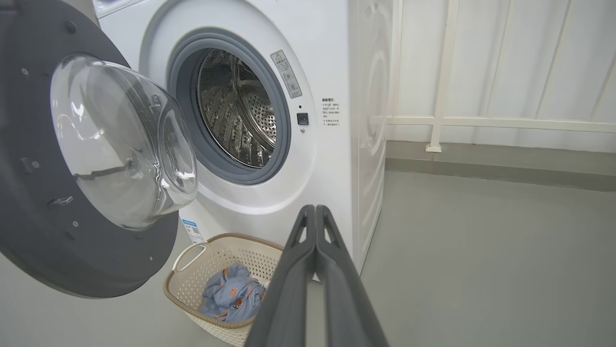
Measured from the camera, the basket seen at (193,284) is 585 mm away.
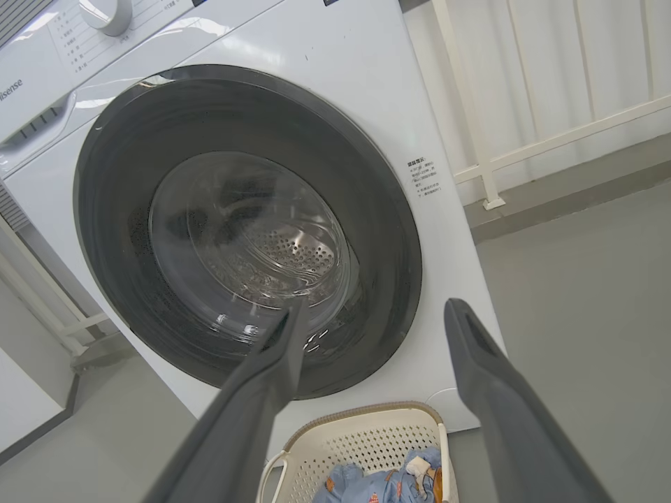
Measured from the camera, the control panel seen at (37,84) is 443 mm away.
